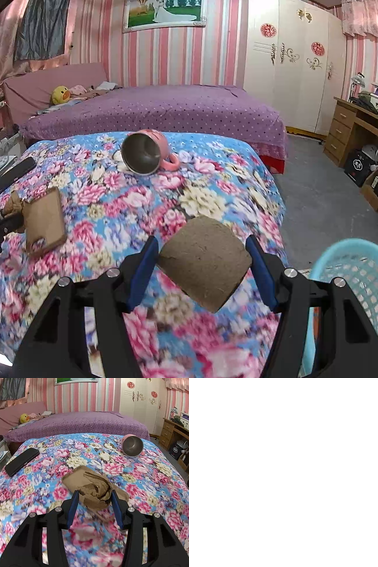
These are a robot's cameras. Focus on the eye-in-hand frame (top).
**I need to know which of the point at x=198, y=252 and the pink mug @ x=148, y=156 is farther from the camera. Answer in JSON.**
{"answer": "pink mug @ x=148, y=156"}

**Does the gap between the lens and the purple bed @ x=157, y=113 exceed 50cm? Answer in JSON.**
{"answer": true}

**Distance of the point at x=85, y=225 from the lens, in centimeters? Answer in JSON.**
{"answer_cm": 21.5}

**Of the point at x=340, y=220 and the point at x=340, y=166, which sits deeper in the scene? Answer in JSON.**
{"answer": "point at x=340, y=166"}

